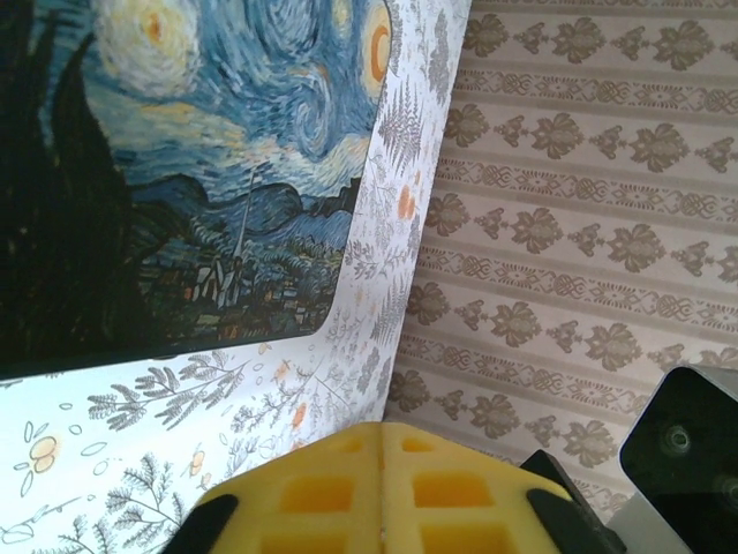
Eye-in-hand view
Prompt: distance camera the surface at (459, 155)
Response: 69.4 centimetres

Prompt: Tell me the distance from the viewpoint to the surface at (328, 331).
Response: 39.0 centimetres

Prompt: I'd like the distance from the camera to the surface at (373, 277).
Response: 48.1 centimetres

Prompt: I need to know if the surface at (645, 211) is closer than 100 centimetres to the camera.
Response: yep

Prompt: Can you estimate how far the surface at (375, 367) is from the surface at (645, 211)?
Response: 42.9 centimetres

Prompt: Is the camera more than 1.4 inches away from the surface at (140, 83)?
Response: yep

